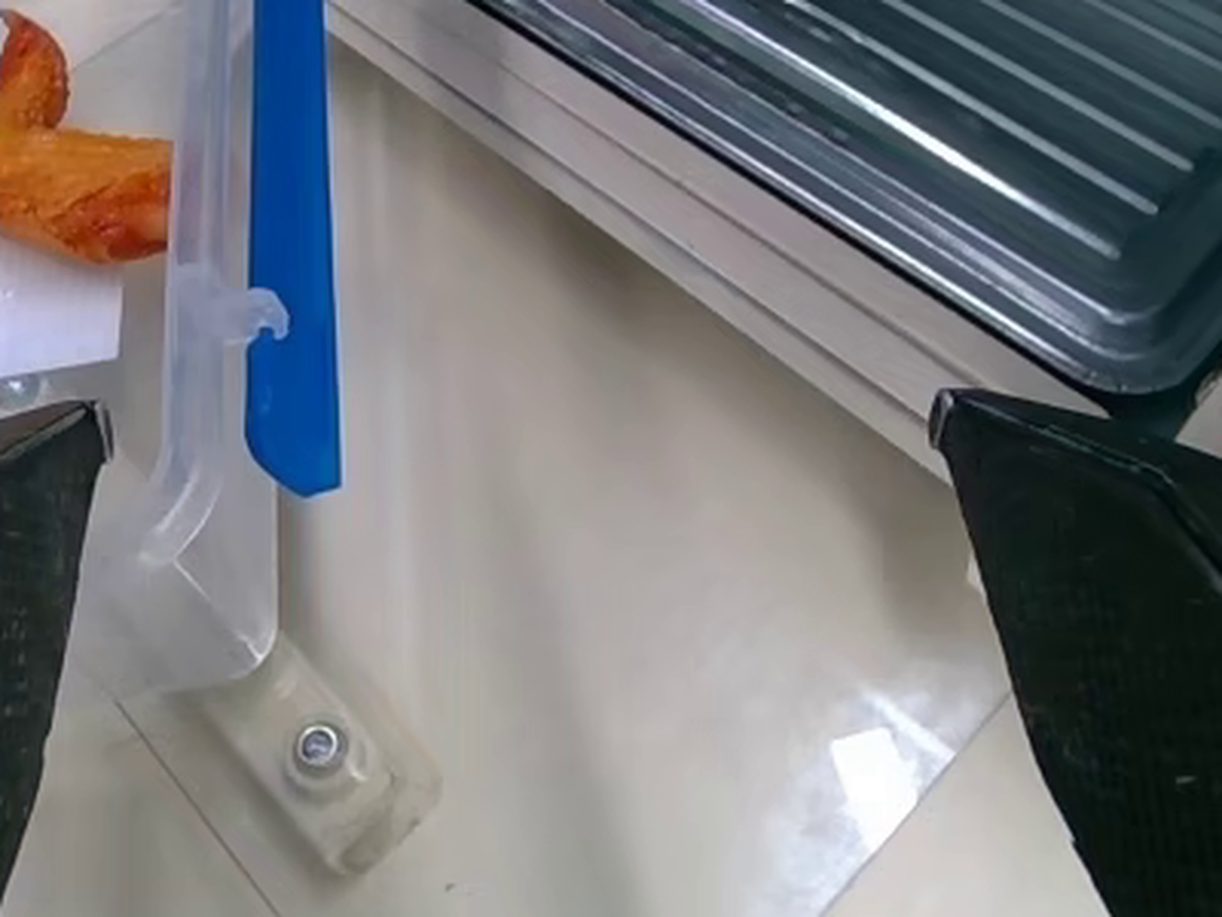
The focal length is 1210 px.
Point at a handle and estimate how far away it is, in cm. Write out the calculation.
Position in the image: (291, 243)
Opposite edges: (253, 176), (329, 174)
Size in the image = √((329 - 253)² + (176 - 174)²) = 76 px
Actual size ≈ 1.2 cm
Depth = focal length · actual size / size in the image = 1210 · 1.2 / 76 = 19.1 cm
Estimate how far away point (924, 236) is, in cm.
22.4
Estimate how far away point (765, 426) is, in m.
0.25
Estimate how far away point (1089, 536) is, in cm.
7.9
